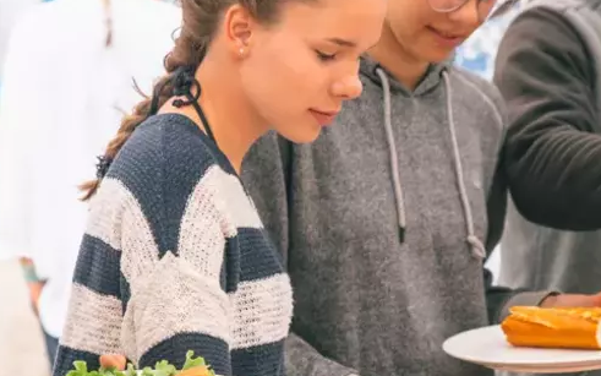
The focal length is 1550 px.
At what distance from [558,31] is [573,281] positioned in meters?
0.47

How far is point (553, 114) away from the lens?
277 centimetres

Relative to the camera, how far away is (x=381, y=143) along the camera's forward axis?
2526 millimetres

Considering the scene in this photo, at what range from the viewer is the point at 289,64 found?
2008 millimetres

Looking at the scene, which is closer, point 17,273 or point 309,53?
point 309,53

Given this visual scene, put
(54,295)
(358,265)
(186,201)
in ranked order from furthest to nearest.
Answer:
1. (54,295)
2. (358,265)
3. (186,201)

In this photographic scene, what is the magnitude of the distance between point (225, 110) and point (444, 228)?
63 centimetres

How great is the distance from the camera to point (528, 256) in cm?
305

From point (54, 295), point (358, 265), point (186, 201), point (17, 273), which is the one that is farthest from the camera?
point (17, 273)

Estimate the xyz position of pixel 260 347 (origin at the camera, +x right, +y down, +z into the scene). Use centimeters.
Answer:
(-5, 21, 199)

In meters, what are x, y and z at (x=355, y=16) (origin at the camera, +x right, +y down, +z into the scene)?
(0.07, -0.22, 2.03)

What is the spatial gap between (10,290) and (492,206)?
5233mm

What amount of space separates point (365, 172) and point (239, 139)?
446 mm

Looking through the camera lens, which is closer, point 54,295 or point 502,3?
point 502,3

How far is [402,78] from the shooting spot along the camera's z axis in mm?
2587

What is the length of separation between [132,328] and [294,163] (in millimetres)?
580

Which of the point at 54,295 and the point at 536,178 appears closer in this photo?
the point at 536,178

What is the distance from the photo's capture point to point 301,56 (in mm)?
2004

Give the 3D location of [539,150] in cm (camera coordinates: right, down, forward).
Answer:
(42, -7, 272)

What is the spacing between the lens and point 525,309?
2.43m

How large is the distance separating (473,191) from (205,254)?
0.85 metres

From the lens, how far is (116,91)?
4.51 m

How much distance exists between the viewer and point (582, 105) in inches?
112
